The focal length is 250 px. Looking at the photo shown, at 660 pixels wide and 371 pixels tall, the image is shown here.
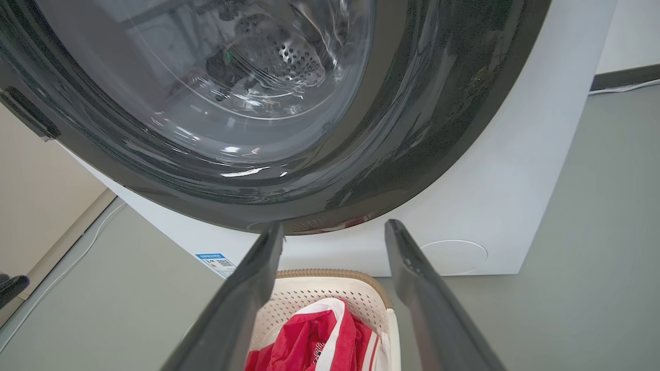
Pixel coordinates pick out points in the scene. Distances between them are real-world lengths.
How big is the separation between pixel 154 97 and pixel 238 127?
9.9cm

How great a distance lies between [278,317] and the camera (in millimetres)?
450

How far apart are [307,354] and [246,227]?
206 mm

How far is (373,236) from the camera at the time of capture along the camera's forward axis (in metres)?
0.380

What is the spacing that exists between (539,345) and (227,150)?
0.499m

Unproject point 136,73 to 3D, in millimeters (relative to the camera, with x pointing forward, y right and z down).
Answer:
(264, -209, -142)

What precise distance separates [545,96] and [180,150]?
0.377m

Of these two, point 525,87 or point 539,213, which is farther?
point 539,213

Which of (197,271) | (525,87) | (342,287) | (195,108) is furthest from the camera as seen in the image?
(197,271)

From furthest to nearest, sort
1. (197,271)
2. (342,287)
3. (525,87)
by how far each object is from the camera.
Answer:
1. (197,271)
2. (342,287)
3. (525,87)

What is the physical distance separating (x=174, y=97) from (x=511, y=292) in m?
0.557

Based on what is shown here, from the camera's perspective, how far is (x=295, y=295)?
422 mm

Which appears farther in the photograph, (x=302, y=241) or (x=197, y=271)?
(x=197, y=271)

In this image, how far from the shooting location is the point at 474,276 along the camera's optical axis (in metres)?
0.444

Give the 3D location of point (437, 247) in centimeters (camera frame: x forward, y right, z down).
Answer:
(38.9, 16.6, 6.6)

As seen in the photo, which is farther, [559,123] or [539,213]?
[539,213]

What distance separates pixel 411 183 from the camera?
0.263m

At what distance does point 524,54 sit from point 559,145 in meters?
0.135

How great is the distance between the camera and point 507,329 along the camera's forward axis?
14.69 inches

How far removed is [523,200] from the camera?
0.302 metres

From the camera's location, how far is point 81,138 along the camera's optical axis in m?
0.276

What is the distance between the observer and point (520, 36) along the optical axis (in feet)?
0.520

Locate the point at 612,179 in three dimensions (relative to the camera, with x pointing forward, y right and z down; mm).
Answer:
(465, 552, -51)
